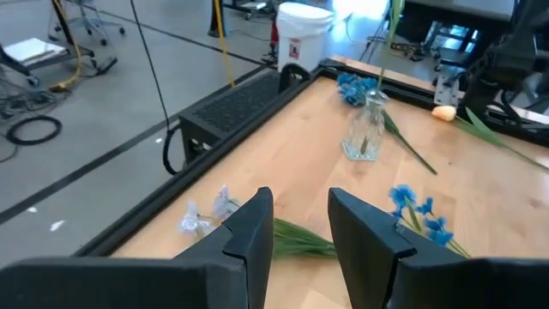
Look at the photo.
Query: After going 200 millimeters forward, am I still short of the bloom at <401, 193>? Write 1 for yes and 0 for no.
Result: 1
Query: How far left or right should I steer the arm to line up with the bloom at <401, 193>? Answer in millimeters.
Result: 180 millimeters right
